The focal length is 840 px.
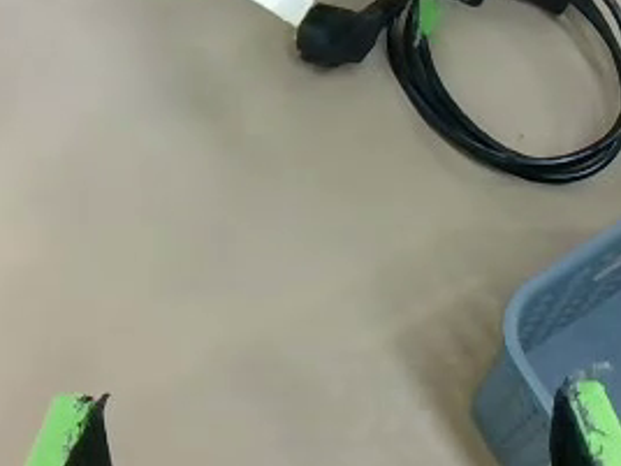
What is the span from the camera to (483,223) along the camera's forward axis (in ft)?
1.506

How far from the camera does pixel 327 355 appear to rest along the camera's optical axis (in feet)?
1.404

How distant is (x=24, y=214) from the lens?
456mm

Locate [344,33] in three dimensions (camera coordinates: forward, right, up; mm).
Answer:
(468, 19, 113)

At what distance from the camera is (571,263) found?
1.037 feet

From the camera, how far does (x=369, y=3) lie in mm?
518

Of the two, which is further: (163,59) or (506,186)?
(163,59)

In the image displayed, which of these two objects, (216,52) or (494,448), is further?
(216,52)

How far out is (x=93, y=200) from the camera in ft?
1.510

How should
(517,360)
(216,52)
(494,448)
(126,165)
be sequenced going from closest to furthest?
(517,360) < (494,448) < (126,165) < (216,52)

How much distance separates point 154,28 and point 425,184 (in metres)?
0.194

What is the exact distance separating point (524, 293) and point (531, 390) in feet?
0.128

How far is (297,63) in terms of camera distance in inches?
19.64

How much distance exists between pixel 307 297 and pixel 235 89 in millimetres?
136

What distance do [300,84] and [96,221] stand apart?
144mm

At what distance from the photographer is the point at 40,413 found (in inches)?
16.24

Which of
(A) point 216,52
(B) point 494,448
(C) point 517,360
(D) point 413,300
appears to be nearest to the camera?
(C) point 517,360

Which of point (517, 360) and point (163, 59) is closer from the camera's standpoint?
point (517, 360)

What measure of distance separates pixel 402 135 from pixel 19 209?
223 millimetres

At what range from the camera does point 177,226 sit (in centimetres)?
45.5

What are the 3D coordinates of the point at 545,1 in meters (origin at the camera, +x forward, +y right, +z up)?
(0.510, 0.151, 0.147)

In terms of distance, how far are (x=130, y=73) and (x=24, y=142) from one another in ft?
0.252

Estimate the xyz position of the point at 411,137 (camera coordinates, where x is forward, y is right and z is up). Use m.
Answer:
(0.480, 0.058, 0.054)
